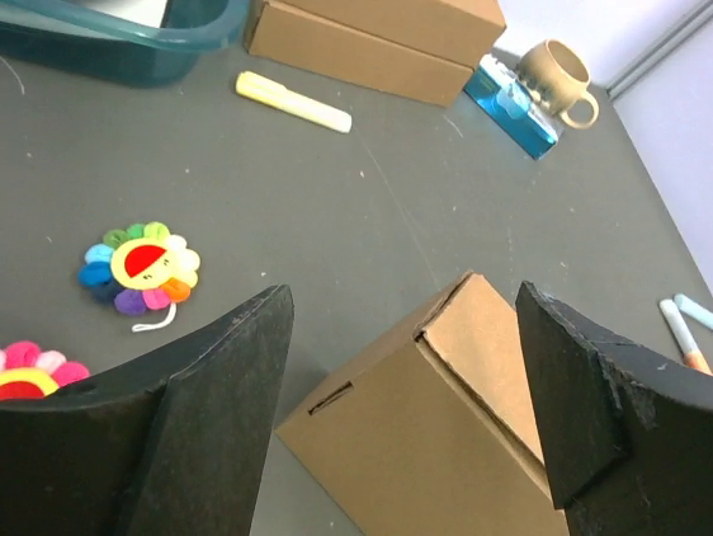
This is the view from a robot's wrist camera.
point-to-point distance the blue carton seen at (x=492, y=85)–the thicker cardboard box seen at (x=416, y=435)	53.4cm.
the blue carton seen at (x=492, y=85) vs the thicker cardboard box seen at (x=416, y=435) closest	The thicker cardboard box.
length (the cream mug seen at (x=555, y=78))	14.1cm.
